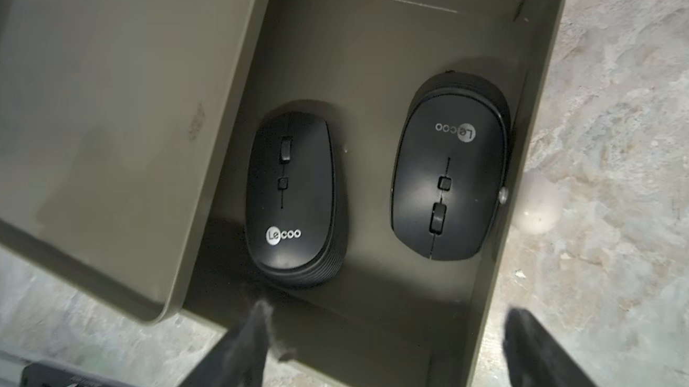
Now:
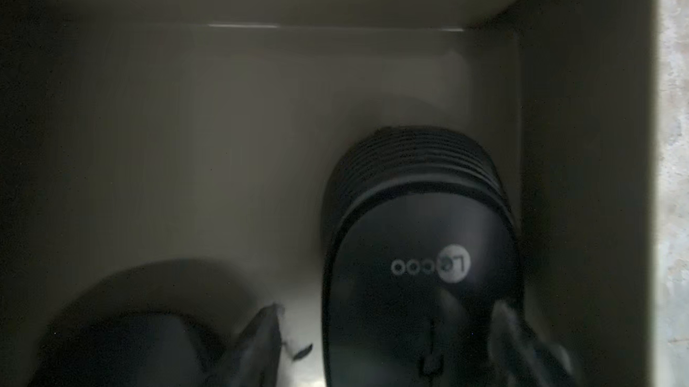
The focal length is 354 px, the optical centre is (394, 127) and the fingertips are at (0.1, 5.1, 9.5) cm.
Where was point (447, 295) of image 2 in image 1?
[460, 148]
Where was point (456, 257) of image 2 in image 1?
[468, 130]
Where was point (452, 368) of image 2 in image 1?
[455, 189]
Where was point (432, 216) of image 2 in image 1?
[462, 108]
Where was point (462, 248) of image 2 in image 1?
[472, 127]
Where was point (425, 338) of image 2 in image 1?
[443, 166]
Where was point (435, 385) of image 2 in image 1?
[444, 196]
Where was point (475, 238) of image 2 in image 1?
[481, 125]
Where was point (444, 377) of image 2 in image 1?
[449, 193]
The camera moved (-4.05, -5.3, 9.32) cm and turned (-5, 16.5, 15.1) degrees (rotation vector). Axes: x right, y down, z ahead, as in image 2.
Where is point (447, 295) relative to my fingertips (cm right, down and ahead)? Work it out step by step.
In image 1: (460, 148)
Lens distortion: small
Corrected for the turn = (460, 148) rotated by (5, -16.5, -15.1) degrees = (357, 113)
Disparity in y = 113 − 295 = -182 px
Pixels from centre = 113 − 127 = -14 px
Depth = (focal length × move down − pixels from centre × move ahead) / disparity = (354 × (-5.3) − (-14) × 9.32) / (-182) = (-1876.2 − (-130.48)) / (-182) = -1745.72 / (-182) = 9.6 cm
Right of the camera ≈ 1.5 cm
Down from the camera ≈ 4.3 cm
Offset = (right, down, depth) − fingertips = (1.5, 4.3, 9.6) − (0.1, 5.1, 9.5) = (1.4, -0.8, 0.1) cm
Between the fingers? yes
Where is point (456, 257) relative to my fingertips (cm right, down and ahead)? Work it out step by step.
In image 1: (468, 130)
Lens distortion: small
Corrected for the turn = (468, 130) rotated by (5, -16.5, -15.1) degrees = (360, 94)
Disparity in y = 94 − 257 = -163 px
Pixels from centre = 94 − 127 = -33 px
Depth = (focal length × move down − pixels from centre × move ahead) / disparity = (354 × (-5.3) − (-33) × 9.32) / (-163) = (-1876.2 − (-307.56)) / (-163) = -1568.64 / (-163) = 9.6 cm
Right of the camera ≈ 1.7 cm
Down from the camera ≈ 3.3 cm
Offset = (right, down, depth) − fingertips = (1.7, 3.3, 9.6) − (0.1, 5.1, 9.5) = (1.6, -1.8, 0.1) cm
Between the fingers? maybe
